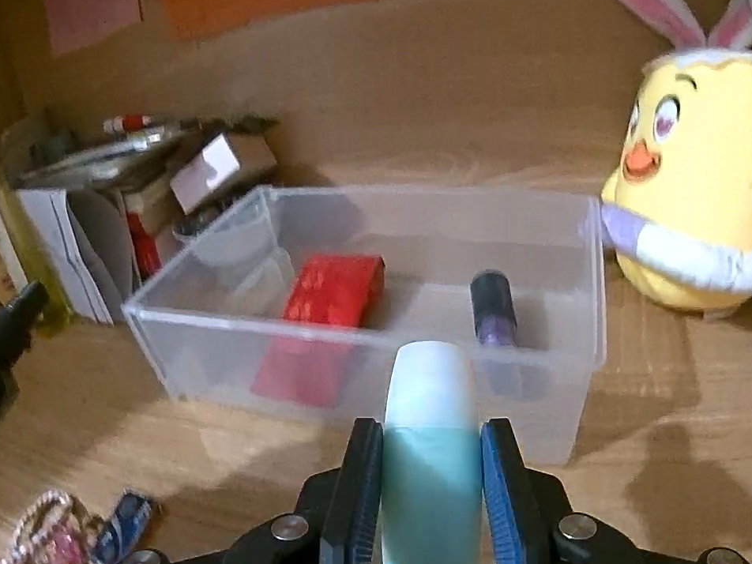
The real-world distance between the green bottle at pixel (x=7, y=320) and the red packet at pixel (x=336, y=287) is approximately 21.8 cm.
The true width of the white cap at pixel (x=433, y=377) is 2.2 cm.
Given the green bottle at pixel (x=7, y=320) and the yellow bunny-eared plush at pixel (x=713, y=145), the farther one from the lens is the yellow bunny-eared plush.
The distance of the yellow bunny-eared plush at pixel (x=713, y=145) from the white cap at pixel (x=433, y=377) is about 22.0 cm.
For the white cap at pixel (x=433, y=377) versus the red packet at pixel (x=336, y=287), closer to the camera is the white cap.
